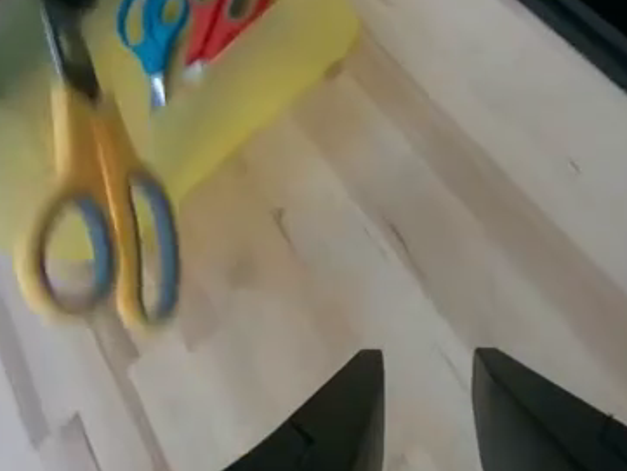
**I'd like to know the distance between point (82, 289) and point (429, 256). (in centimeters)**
Roughly 24.0 centimeters in a straight line.

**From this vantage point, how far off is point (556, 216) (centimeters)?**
Point (556, 216) sits about 26.5 centimeters away.

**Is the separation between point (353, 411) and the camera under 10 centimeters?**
Yes.

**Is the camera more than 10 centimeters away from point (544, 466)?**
No.

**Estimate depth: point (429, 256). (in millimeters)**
Depth: 289 millimeters.

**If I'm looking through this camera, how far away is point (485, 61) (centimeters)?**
Depth: 30.7 centimeters.

